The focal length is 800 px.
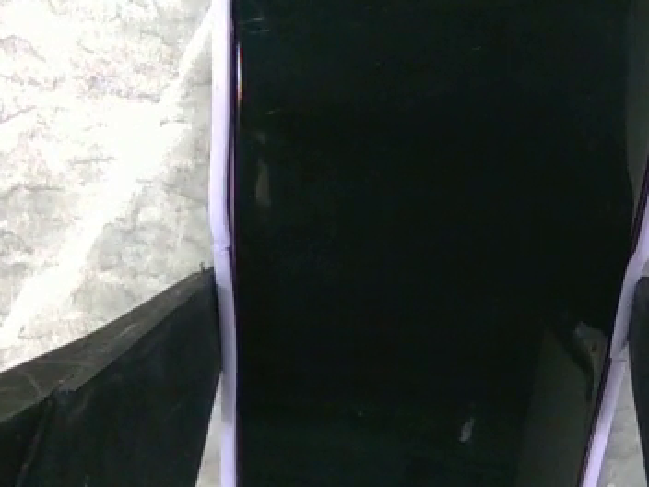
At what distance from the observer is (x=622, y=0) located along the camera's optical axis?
122 mm

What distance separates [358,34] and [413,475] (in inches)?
3.57

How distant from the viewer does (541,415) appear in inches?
6.24

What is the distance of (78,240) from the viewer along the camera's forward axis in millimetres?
157

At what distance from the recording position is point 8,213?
15.5 cm

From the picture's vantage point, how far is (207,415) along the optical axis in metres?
0.14

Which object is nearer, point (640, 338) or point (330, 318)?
point (640, 338)

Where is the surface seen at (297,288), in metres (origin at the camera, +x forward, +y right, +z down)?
(0.149, -0.004, 0.008)

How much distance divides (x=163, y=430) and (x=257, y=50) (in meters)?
0.06

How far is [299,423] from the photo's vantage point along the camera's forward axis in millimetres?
162

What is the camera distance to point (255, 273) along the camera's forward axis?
148 mm

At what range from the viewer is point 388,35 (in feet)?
0.42

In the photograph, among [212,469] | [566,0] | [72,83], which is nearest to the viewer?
[566,0]

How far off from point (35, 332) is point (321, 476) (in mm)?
63

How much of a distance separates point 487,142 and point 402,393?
2.11 inches

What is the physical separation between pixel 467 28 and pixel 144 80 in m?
0.06

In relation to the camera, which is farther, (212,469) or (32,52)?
(212,469)

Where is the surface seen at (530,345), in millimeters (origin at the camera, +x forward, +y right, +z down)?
(151, 40, 20)

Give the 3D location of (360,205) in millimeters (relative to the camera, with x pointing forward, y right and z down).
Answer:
(141, 7, -7)

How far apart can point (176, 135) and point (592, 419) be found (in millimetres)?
98

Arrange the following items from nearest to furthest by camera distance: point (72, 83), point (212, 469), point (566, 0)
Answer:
point (566, 0) → point (72, 83) → point (212, 469)

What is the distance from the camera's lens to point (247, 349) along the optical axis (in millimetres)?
156

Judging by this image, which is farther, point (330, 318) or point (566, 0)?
point (330, 318)
